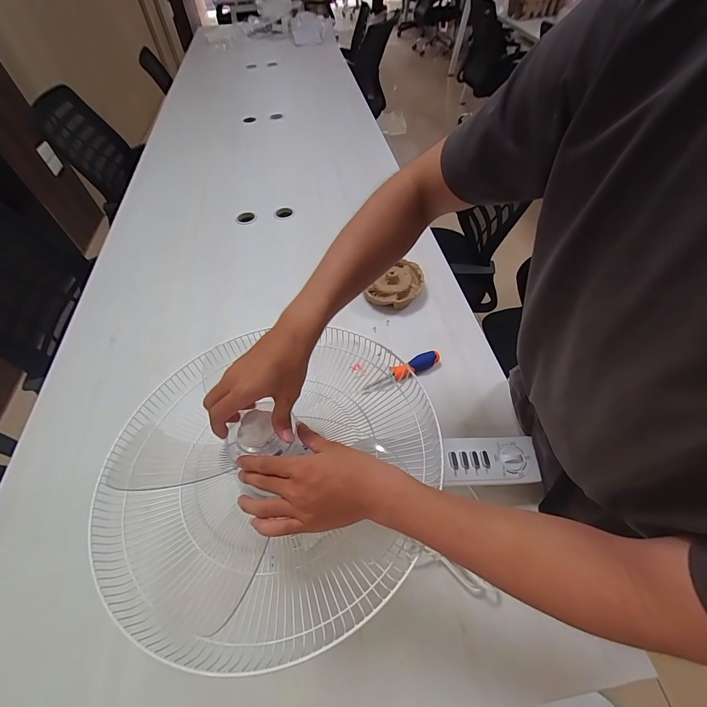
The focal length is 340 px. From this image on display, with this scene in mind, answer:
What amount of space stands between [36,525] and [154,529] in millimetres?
428

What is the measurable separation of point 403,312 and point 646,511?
0.602 m

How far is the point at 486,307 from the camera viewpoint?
1.235 m

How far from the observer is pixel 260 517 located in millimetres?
350

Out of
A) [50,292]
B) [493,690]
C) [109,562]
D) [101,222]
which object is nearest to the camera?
[109,562]

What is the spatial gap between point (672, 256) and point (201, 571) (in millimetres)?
523

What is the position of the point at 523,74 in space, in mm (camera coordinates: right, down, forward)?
(137, -226, 277)

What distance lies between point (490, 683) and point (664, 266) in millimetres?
538

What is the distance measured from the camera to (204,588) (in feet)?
1.265

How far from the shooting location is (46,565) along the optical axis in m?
0.613

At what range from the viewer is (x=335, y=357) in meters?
0.585

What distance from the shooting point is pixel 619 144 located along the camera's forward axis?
0.738 ft

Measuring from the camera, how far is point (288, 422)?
39.2 centimetres

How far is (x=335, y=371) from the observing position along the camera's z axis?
58.3 cm

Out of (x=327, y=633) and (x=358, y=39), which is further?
(x=358, y=39)

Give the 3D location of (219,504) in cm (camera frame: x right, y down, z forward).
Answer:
(-17.5, 19.8, 44.9)

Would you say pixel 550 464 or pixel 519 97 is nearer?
pixel 519 97

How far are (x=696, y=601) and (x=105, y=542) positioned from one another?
1.810 ft

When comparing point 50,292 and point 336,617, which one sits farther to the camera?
point 50,292

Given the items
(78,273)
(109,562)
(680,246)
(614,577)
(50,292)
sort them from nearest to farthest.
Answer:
1. (680,246)
2. (614,577)
3. (109,562)
4. (50,292)
5. (78,273)

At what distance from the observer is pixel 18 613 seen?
0.552 meters

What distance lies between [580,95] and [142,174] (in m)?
1.753

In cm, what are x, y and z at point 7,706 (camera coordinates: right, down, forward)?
(-47.4, 48.3, 47.0)
